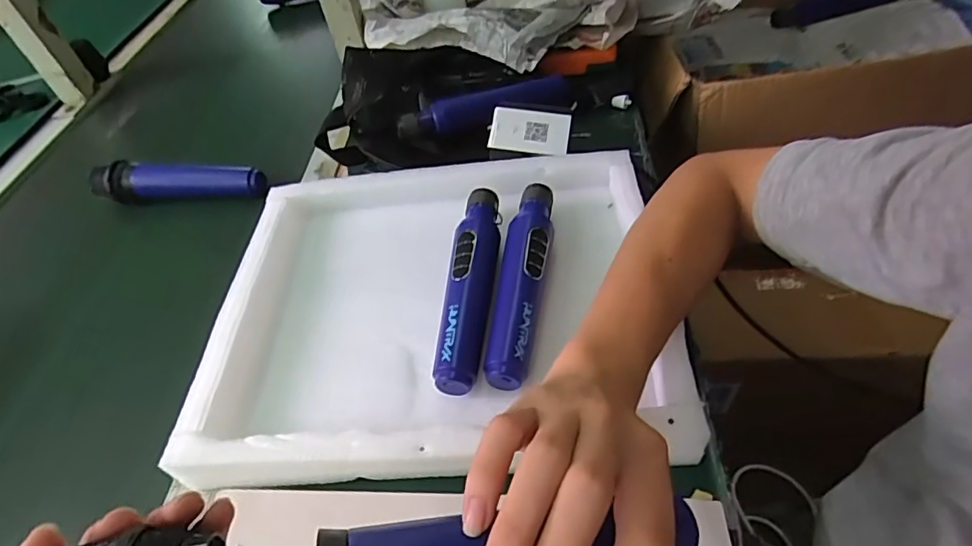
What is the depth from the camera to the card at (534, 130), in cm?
53.9
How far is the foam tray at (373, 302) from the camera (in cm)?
43.6
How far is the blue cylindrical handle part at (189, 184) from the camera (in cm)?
61.6
